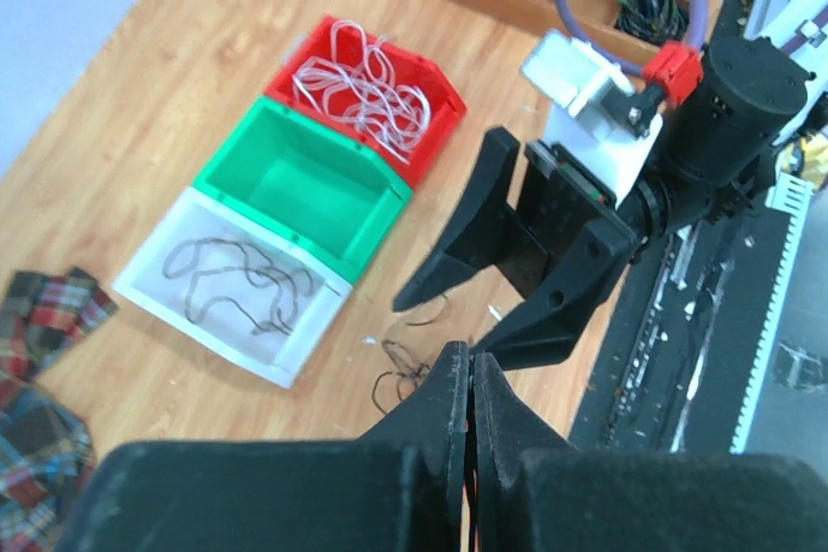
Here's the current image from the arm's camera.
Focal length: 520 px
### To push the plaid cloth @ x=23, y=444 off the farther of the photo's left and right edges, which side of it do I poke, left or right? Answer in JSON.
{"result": "left"}

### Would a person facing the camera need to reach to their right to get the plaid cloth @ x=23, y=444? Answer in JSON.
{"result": "yes"}

